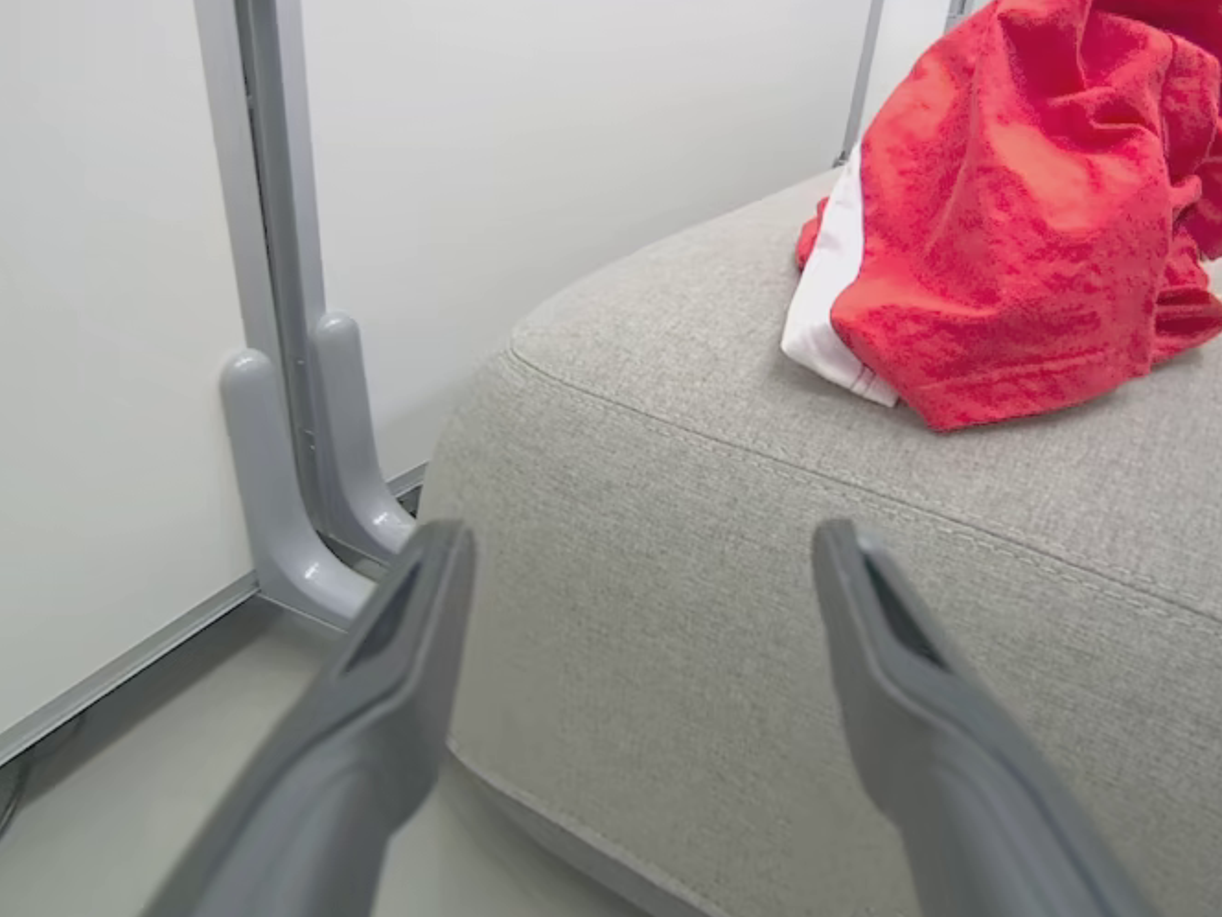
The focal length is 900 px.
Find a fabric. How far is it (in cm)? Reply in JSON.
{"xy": [1079, 157], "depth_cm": 31.1}
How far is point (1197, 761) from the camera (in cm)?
26.2
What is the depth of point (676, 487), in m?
0.340
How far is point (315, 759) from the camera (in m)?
0.074
